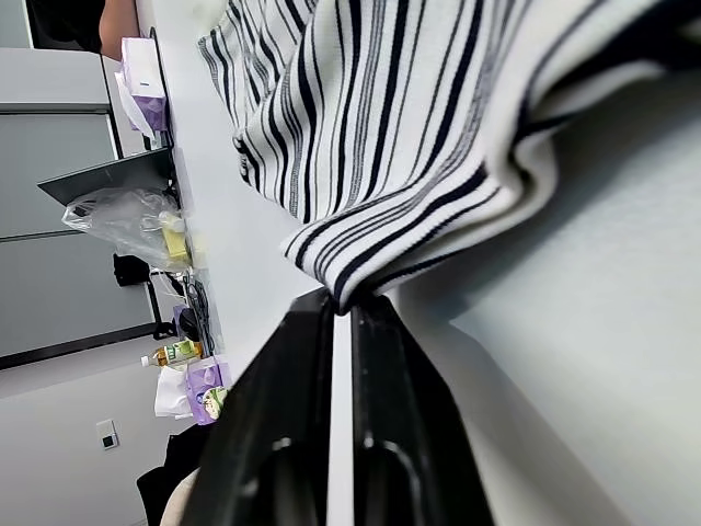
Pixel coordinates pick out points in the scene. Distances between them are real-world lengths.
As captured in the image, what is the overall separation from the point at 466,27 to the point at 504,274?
51mm

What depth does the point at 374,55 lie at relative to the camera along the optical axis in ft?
0.30

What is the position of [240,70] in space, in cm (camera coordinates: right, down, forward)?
(-6.5, -12.2, 19.3)

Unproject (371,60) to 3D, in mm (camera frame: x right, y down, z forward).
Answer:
(5, -62, 93)

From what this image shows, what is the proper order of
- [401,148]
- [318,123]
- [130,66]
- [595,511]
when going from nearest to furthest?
[595,511] → [401,148] → [318,123] → [130,66]

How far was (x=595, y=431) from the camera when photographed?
63 millimetres

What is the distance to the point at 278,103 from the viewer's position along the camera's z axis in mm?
139

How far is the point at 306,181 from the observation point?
0.456 ft

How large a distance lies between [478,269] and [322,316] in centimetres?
3.8

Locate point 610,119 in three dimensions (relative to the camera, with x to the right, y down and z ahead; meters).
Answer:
(0.040, -0.025, 0.052)

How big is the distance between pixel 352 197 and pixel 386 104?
33 mm

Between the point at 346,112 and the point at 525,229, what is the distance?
0.238 feet

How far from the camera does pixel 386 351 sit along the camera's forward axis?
0.07m

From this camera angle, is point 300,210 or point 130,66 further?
point 130,66

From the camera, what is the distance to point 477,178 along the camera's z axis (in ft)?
0.20

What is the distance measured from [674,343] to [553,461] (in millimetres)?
36

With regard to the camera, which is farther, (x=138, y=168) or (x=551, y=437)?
(x=138, y=168)

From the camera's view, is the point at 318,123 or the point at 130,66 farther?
the point at 130,66

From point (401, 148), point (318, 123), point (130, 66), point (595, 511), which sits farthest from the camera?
point (130, 66)

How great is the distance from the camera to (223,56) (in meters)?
0.21

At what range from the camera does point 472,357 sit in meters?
0.09

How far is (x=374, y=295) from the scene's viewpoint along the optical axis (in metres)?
0.08

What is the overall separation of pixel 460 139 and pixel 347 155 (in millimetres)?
52
